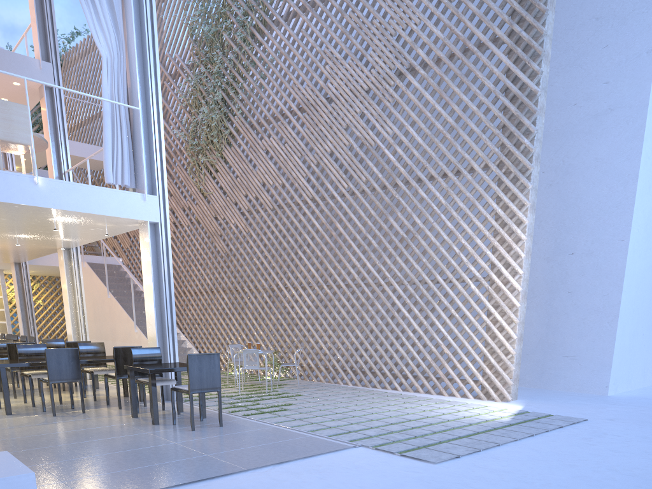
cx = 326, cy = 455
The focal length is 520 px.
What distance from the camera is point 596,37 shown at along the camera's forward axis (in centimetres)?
400

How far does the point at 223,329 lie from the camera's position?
6.08m

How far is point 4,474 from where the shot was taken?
164cm

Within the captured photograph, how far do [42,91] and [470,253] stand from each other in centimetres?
398

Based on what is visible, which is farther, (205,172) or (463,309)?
(205,172)

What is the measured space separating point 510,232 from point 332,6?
256cm

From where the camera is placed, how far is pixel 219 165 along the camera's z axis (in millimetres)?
5542

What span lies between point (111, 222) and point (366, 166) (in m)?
2.18

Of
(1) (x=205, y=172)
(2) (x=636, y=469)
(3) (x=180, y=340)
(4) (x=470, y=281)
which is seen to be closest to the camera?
(2) (x=636, y=469)

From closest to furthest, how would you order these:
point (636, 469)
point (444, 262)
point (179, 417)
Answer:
1. point (636, 469)
2. point (179, 417)
3. point (444, 262)

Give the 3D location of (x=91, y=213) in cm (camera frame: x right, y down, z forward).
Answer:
(-147, -151, 328)

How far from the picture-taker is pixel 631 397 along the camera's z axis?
14.0 ft

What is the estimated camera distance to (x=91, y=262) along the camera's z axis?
22.3 feet

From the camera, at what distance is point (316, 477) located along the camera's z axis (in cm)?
206

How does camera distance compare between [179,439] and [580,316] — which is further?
[580,316]

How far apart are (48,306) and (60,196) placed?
6020 millimetres

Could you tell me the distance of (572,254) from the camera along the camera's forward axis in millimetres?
4383

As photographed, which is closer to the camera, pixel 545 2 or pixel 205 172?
pixel 545 2

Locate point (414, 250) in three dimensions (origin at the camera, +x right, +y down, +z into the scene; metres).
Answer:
(0.71, -1.65, 4.21)

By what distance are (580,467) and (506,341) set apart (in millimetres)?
1878

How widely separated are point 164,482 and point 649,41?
461cm

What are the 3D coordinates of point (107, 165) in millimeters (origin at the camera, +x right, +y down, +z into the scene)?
(-1407, -1866, 3371)

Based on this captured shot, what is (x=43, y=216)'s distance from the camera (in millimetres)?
3390
